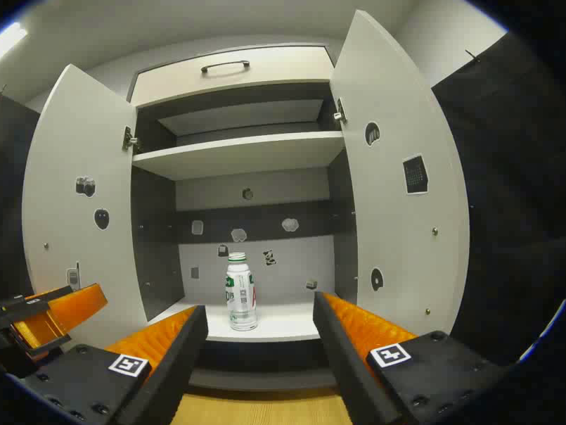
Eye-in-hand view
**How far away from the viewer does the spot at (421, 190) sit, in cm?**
21.5

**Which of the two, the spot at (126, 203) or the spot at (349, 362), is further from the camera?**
spot at (126, 203)

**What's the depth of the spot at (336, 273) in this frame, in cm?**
70.0

